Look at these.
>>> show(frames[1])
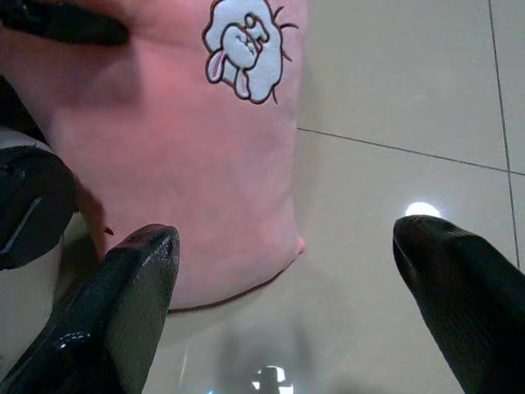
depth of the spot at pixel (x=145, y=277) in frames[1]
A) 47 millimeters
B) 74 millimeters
B

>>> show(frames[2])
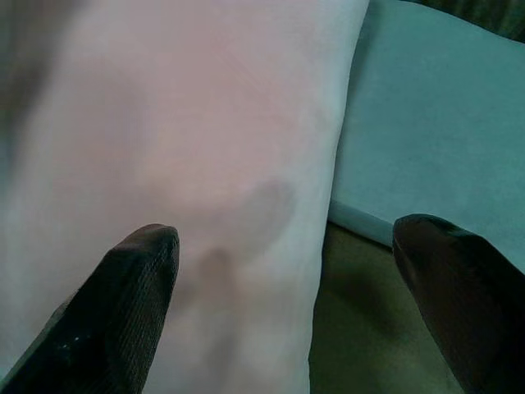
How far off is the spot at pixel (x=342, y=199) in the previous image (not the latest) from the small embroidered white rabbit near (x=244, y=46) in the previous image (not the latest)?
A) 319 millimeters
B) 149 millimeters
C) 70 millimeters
A

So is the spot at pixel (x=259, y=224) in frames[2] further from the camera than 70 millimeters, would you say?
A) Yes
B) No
A

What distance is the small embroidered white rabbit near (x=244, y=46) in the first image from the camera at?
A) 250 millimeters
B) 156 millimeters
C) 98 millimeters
A

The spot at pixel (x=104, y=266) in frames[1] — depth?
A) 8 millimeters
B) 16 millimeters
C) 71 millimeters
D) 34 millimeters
C

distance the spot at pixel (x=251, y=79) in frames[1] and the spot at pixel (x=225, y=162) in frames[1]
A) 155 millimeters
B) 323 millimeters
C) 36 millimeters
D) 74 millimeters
D

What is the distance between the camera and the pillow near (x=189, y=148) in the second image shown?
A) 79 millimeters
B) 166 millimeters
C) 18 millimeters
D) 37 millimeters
B

